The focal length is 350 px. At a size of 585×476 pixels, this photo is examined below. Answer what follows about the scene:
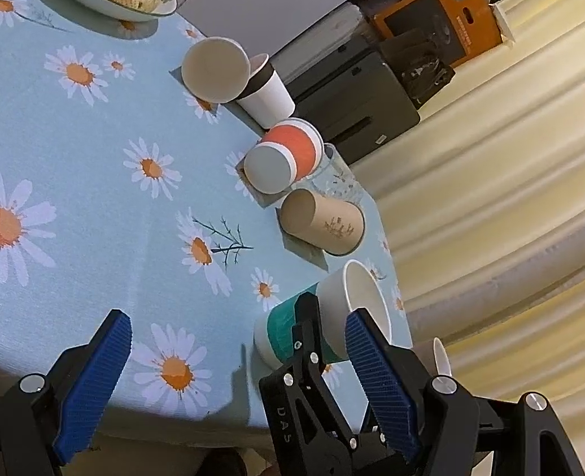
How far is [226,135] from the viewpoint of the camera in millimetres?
376

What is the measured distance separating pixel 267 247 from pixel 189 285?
0.391 feet

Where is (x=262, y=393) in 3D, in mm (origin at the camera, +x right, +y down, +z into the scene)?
(-14, 84, 174)

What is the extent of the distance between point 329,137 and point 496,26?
996mm

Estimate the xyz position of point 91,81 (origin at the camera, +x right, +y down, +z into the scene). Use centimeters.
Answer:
(-16.2, -13.0, 23.1)

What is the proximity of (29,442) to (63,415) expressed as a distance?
1.3 cm

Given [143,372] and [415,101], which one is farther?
[415,101]

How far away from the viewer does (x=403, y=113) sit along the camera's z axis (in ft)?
4.319

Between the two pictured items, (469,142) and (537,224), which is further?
(469,142)

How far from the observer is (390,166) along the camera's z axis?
141.5 cm

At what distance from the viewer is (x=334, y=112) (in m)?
1.302

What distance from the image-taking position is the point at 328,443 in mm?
170

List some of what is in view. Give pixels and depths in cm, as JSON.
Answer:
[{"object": "green-banded cup", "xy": [279, 333], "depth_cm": 25.5}]

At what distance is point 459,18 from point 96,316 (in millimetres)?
1643

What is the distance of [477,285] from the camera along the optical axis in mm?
949

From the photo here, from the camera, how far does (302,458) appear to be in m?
0.153

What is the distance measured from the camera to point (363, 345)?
107 millimetres
